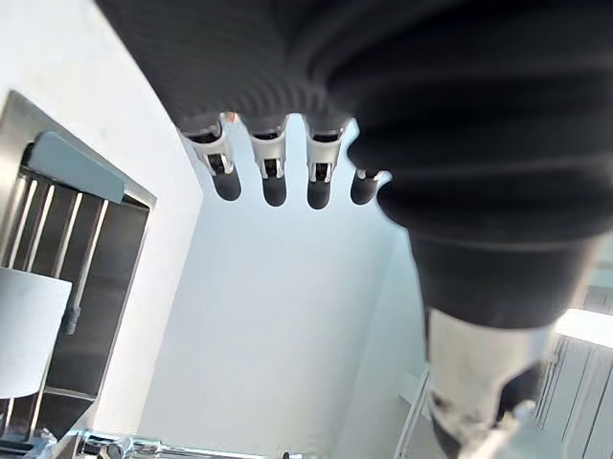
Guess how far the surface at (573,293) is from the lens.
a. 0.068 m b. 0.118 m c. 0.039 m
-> a
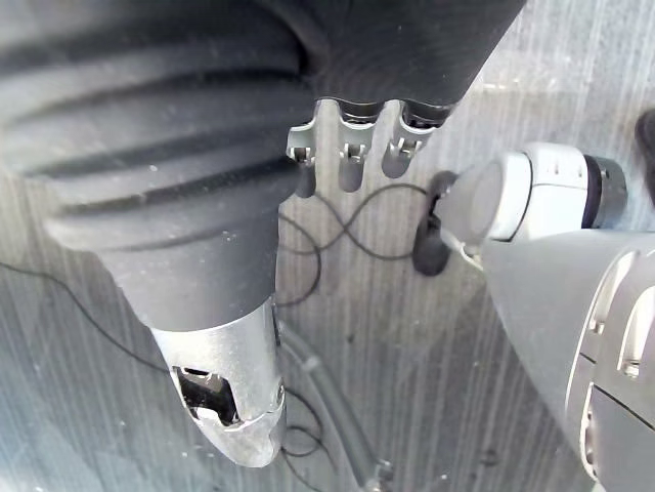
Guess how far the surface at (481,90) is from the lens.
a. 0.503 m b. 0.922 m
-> a
